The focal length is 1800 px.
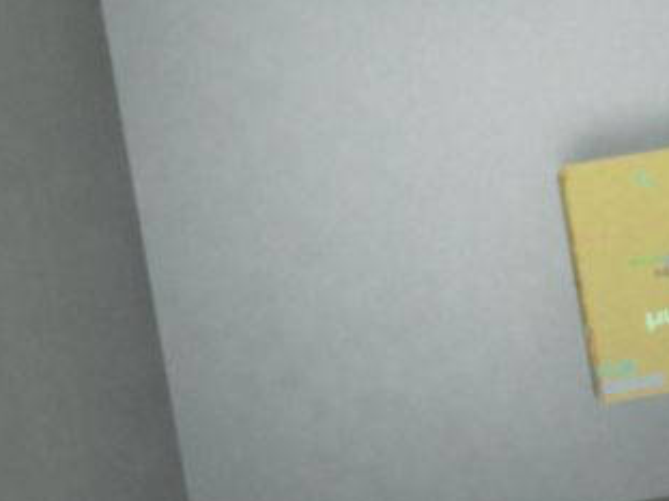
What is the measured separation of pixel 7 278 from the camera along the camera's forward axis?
1.220ft

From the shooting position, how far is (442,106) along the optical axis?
1.722ft

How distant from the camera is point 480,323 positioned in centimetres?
53.1

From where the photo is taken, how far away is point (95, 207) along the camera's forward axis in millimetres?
472

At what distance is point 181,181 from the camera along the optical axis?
531mm
